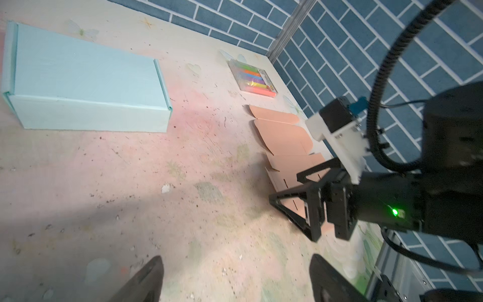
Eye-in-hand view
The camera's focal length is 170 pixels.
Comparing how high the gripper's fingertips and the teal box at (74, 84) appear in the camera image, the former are lower.
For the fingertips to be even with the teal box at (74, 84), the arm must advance 14.9 centimetres.
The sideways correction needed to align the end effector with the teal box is 17.7 centimetres left.
